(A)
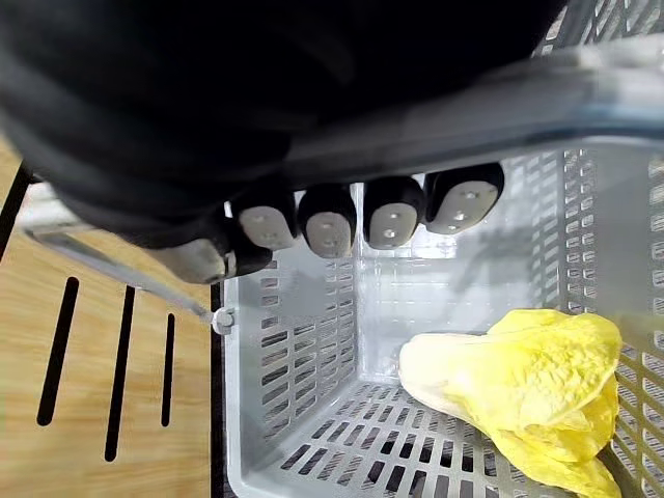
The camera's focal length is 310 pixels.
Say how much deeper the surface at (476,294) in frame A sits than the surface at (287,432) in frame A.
About 7.5 centimeters.

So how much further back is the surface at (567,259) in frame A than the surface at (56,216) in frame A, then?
About 19.2 centimeters.

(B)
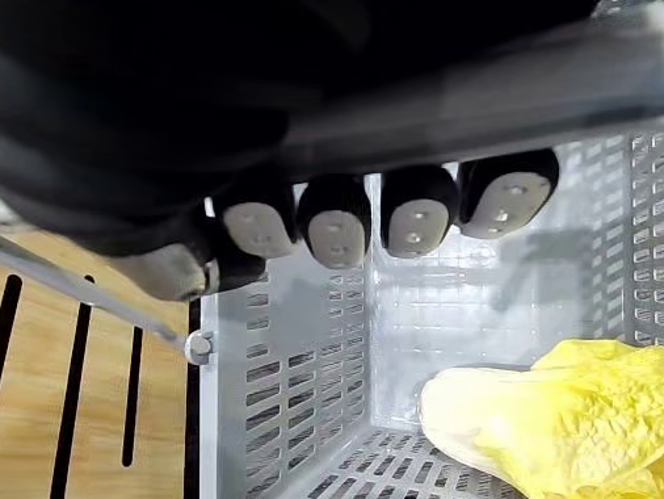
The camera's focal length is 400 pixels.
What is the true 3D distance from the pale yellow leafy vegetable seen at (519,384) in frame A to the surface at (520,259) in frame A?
About 14.5 centimeters.

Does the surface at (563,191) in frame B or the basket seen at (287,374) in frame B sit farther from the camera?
The surface at (563,191) in frame B.

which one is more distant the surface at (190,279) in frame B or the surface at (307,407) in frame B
The surface at (307,407) in frame B.

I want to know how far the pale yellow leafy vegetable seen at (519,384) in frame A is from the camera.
About 21.9 centimeters.

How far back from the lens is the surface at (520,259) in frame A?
About 31.6 centimeters.

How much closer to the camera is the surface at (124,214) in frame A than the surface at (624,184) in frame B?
22.8 centimeters.

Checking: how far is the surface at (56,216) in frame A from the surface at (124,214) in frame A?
About 4.4 centimeters.

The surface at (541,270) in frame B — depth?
About 32.1 centimeters.

